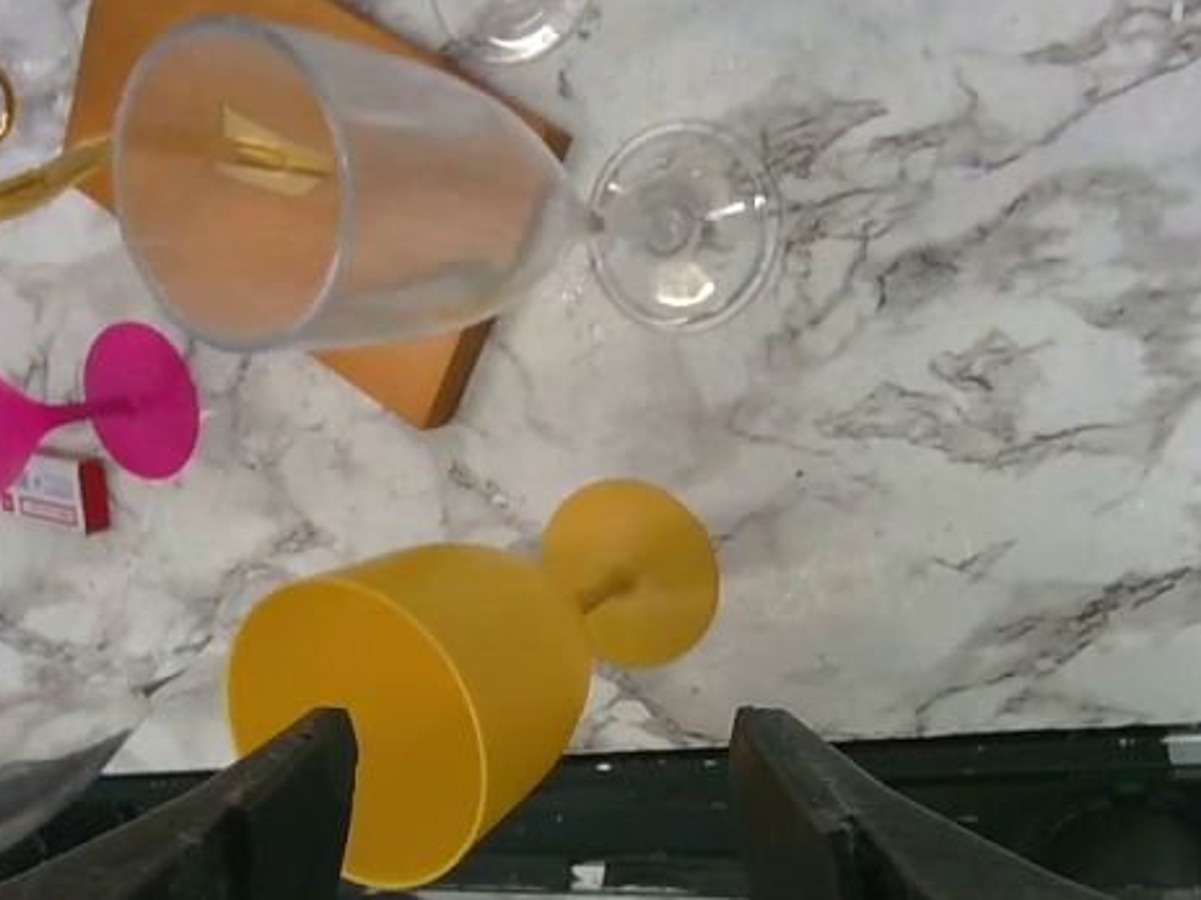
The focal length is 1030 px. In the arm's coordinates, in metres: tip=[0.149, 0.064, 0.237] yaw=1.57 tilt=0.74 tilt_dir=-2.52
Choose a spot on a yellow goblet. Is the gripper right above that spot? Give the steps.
Yellow goblet: at (455, 647)
Where the gripper would land: (874, 472)
Gap right in the image: about -0.060 m
Gap up in the image: about -0.019 m
Image right, in the arm's axes = (cos(yaw), sin(yaw)) = (cos(1.57), sin(1.57)) = (0.001, 1.000)
Image up, in the arm's axes = (-sin(yaw), cos(yaw)) = (-1.000, 0.001)
Move = gap right * image right + gap up * image up = -0.060 * (0.001, 1.000) + (-0.019) * (-1.000, 0.001) = (0.019, -0.060) m
Target = tip + move = (0.149, 0.064) + (0.019, -0.060) = (0.168, 0.004) m
Distance to move = sqrt(0.019^2 + (-0.060)^2) = 0.063 m
Lined up (within 0.02 m)? 0.063 >= 0.02, so no
